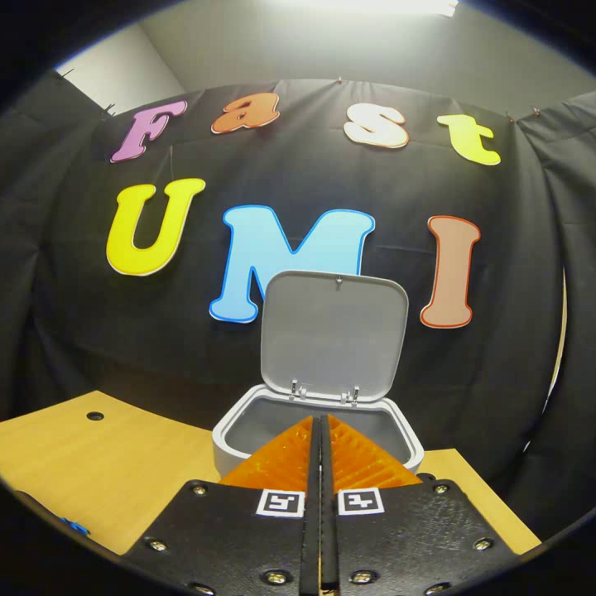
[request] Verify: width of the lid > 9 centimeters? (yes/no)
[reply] yes
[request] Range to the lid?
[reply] 32.9 centimeters
